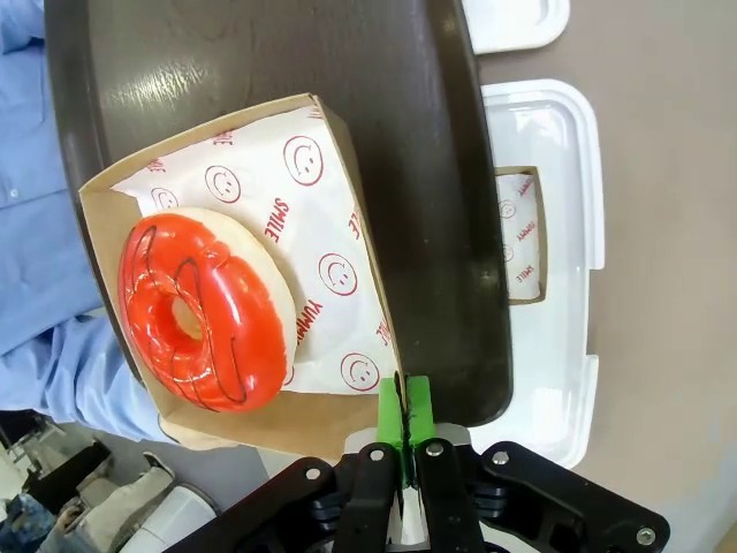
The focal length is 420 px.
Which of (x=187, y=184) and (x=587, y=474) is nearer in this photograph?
(x=187, y=184)

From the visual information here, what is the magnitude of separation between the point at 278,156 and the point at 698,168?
1.316 ft

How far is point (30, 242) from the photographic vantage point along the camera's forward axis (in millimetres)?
378

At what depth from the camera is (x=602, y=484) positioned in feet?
1.56

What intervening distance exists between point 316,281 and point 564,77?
32.4cm

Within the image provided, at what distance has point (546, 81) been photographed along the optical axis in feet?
1.03

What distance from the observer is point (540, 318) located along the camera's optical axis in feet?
1.37

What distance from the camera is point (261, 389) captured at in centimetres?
15.2

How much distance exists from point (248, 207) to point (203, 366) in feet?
0.21

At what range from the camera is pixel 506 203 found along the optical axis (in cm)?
38.2

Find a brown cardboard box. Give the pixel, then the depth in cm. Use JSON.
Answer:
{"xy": [259, 430], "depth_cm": 18.3}

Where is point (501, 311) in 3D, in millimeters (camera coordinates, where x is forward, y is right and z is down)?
(183, 61, 14)

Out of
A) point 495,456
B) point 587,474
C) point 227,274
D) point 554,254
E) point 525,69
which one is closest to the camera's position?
point 495,456

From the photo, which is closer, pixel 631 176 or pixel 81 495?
pixel 631 176

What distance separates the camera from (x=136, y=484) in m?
2.50

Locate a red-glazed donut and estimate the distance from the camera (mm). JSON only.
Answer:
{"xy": [204, 312], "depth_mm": 140}

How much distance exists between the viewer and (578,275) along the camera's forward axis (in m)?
0.38

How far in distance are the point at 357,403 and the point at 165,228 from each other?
0.354 ft

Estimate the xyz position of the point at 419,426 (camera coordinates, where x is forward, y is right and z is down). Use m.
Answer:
(0.117, 0.015, 0.043)
